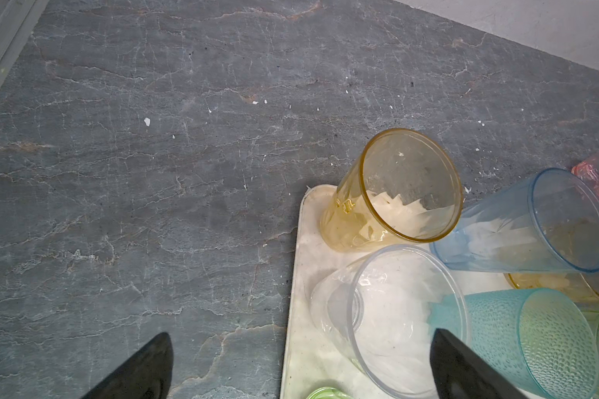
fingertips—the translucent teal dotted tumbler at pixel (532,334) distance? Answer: Approximately 217 millimetres.
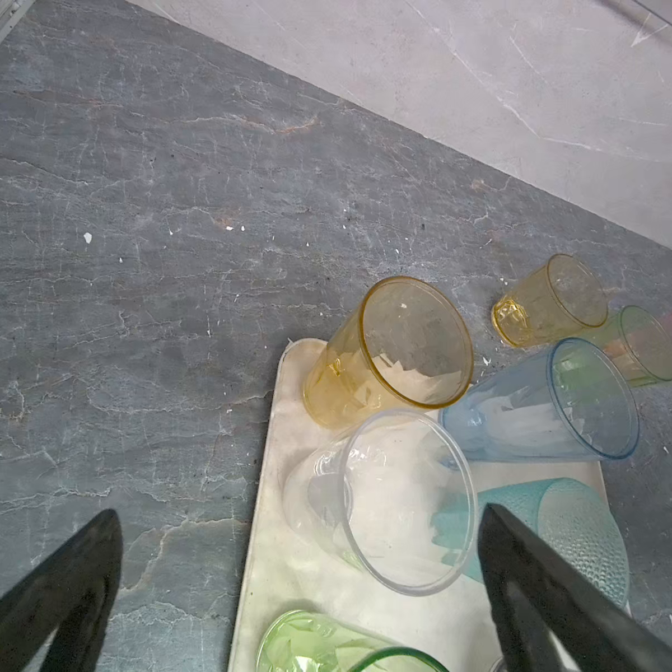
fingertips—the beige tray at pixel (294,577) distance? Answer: Approximately 234 millimetres.
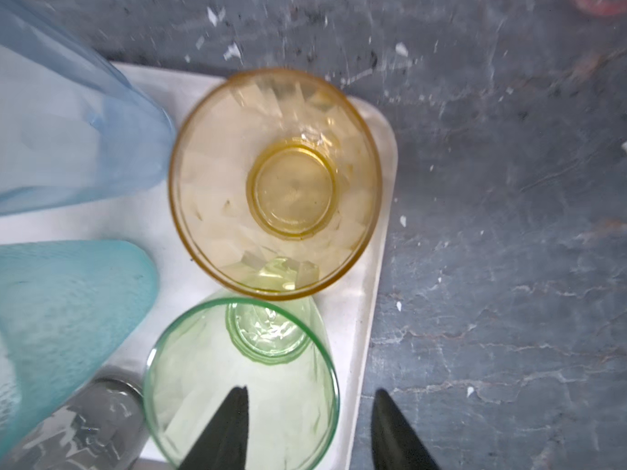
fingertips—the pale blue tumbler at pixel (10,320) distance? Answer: Approximately 110 millimetres.
